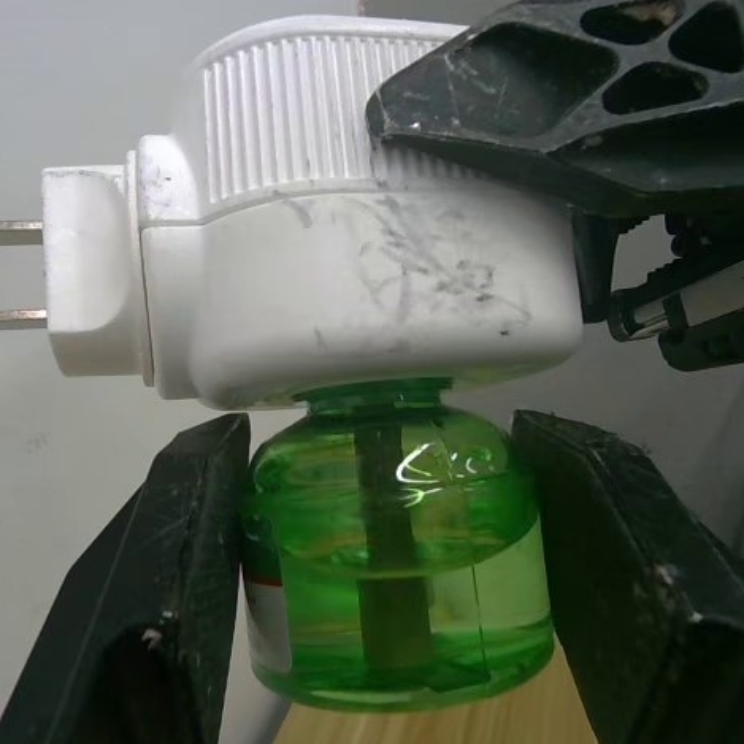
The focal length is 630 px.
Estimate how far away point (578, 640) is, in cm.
7.7
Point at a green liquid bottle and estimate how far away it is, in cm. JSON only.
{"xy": [397, 578], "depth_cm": 7.7}
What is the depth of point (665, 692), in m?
0.061
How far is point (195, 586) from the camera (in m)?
0.064
